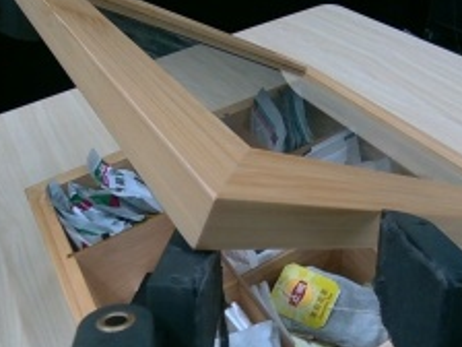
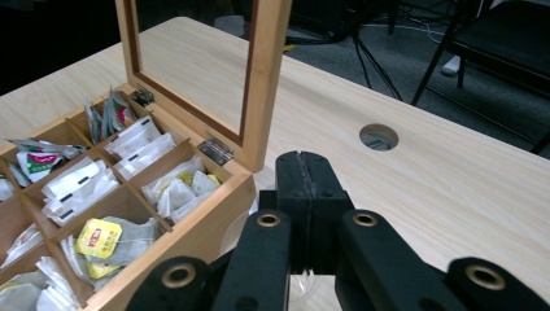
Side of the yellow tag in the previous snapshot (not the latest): right.
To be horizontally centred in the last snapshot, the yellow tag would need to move right.
